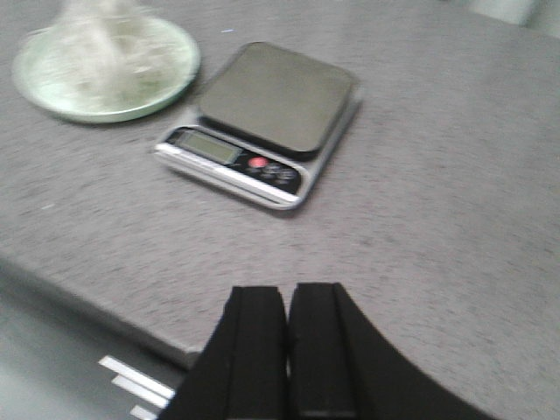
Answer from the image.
In the comparison between the point at (541, 51) and the point at (521, 150), the closer to the camera is the point at (521, 150).
Looking at the point at (100, 295) and the scale at pixel (262, 122), what sits nearer the lens is the point at (100, 295).
The depth of the plate at pixel (178, 77) is 46.5 cm.
From the lens, the point at (66, 270) is about 33.8 cm away.
Taking depth into account, the scale at pixel (262, 122) and the plate at pixel (178, 77) are 12.1 cm apart.
